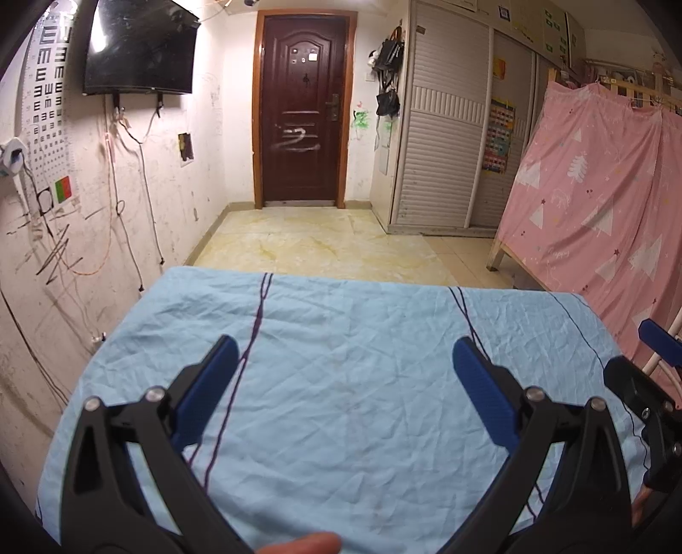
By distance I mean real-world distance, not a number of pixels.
The spot at [403, 272] and the spot at [438, 365] sit about 1.54 m from each other.
The distance from the camera to the spot at [479, 292] comes out to 0.28 m.
The depth of the spot at [440, 130] is 1.73 m.
In this image, the depth of the spot at [403, 272] is roughly 1.70 m.
From where the picture was taken, the spot at [438, 365] is about 0.19 m away.
